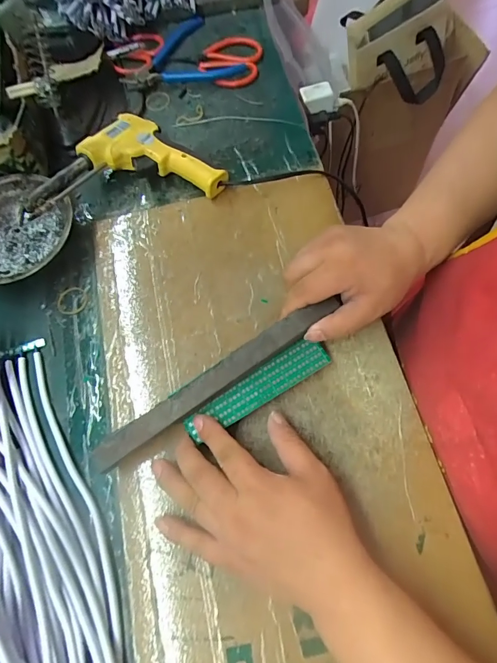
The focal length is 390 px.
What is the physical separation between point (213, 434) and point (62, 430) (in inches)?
5.84

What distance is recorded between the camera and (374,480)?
0.316 m

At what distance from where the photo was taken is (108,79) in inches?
19.14

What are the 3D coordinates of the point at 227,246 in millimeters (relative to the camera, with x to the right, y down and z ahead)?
(-21, -87, 399)

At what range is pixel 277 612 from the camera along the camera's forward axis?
0.287 metres

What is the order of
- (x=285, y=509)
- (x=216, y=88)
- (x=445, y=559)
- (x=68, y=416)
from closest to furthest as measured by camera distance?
(x=285, y=509)
(x=445, y=559)
(x=68, y=416)
(x=216, y=88)

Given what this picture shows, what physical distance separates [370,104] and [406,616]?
96.0 cm

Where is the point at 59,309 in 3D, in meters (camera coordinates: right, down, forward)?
(-0.192, -0.022, 0.397)

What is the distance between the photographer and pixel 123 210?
42.8 centimetres

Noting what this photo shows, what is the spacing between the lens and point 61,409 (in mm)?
360

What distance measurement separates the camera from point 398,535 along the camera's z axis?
0.299 metres

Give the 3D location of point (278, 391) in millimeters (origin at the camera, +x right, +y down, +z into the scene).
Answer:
(26, 52, 334)

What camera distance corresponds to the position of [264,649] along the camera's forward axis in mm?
281

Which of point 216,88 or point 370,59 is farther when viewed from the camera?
point 370,59

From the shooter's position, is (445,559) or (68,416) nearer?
(445,559)

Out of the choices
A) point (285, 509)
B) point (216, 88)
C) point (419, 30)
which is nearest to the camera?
point (285, 509)

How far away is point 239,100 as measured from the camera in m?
0.472

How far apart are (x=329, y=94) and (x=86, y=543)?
0.601 m

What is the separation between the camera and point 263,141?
1.471ft

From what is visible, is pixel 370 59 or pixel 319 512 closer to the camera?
pixel 319 512

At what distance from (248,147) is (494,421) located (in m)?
0.370

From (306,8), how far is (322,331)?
97.7 cm

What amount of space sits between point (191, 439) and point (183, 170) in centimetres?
28.3
